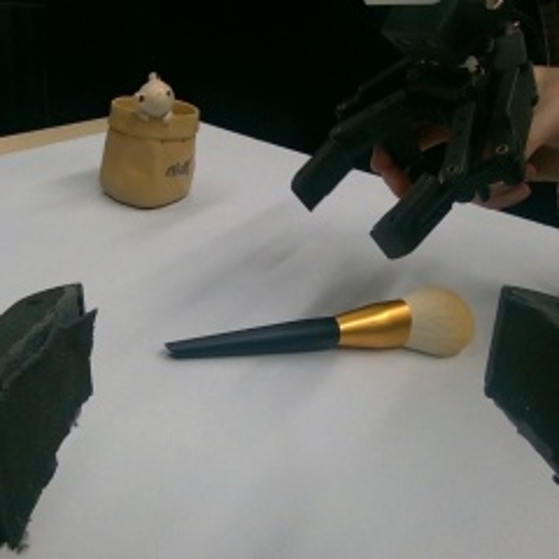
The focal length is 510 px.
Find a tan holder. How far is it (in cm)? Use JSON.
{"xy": [150, 145], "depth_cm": 40.2}
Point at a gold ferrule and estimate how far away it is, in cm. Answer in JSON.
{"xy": [376, 324], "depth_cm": 29.8}
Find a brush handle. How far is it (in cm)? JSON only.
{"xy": [310, 334], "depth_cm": 28.9}
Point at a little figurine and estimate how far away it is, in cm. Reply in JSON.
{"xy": [152, 98], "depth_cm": 37.9}
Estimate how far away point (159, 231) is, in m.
0.397
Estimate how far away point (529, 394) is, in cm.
8.9
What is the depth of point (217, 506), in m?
0.203
